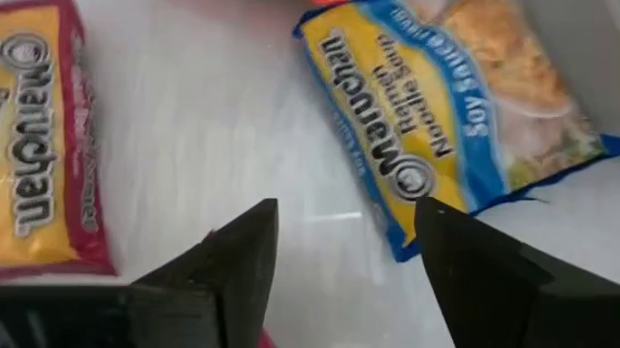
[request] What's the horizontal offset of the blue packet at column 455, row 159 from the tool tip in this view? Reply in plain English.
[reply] Measured sideways from the fingers, the position of the blue packet is 5.3cm right.
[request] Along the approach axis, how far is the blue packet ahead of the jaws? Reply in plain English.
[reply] The gripper's remaining advance to be level with the blue packet is 5.2cm.
